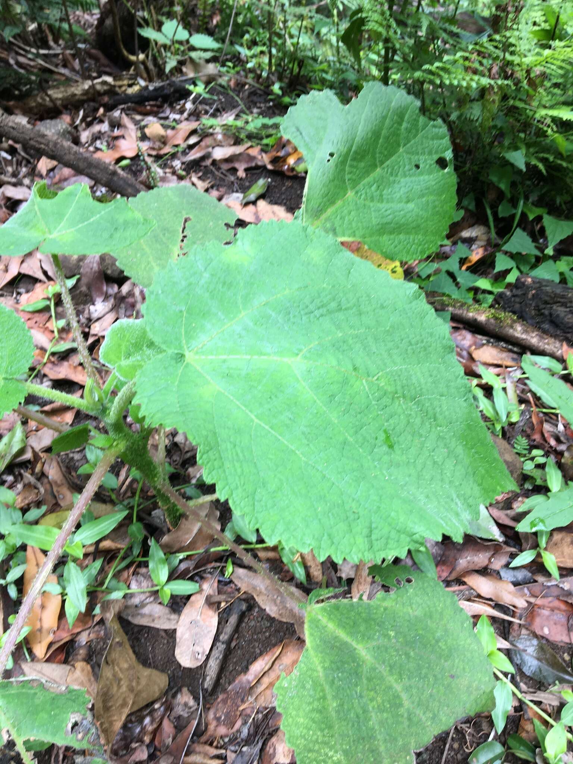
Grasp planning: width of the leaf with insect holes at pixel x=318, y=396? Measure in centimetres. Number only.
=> 18.5
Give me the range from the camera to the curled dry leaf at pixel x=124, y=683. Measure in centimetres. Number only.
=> 48.4
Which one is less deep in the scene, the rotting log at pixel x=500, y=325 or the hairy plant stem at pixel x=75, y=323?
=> hairy plant stem
